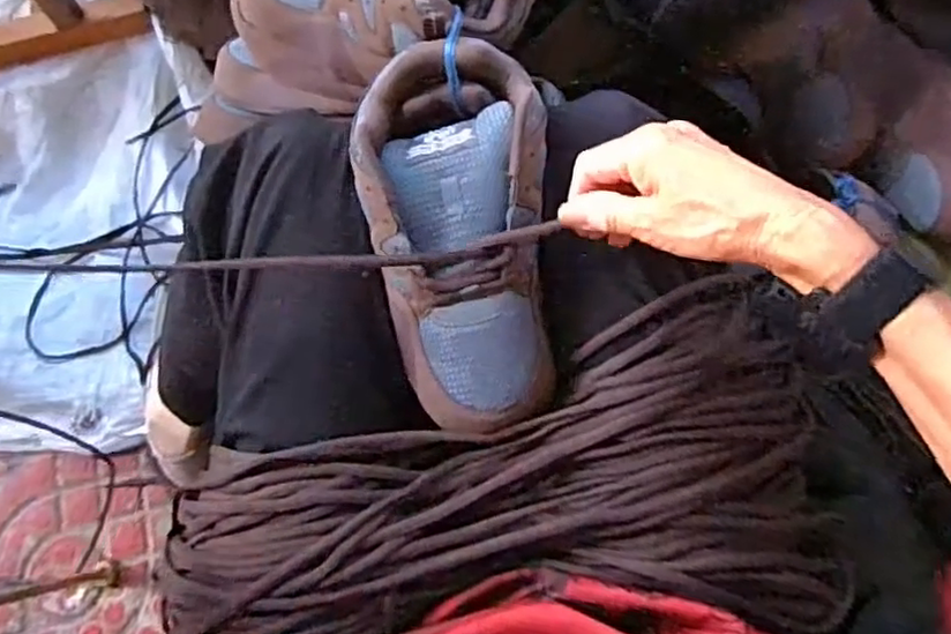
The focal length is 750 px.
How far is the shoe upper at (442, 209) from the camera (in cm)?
41.6
